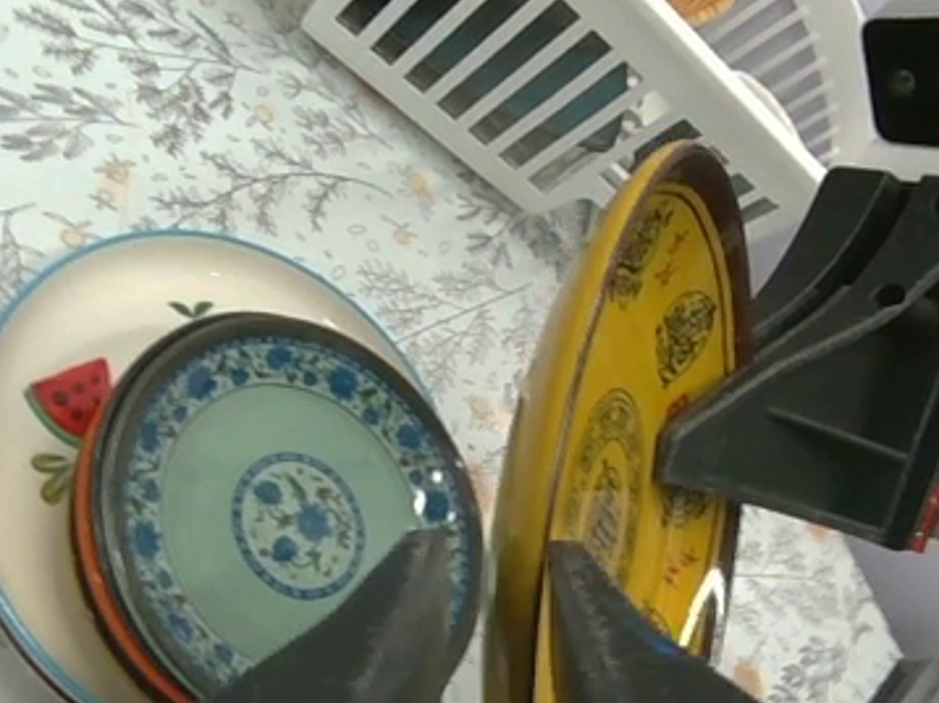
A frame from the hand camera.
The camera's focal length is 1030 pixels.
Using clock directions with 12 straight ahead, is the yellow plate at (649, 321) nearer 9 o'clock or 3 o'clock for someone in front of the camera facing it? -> 9 o'clock.
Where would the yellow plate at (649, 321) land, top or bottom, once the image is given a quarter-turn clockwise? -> Bottom.
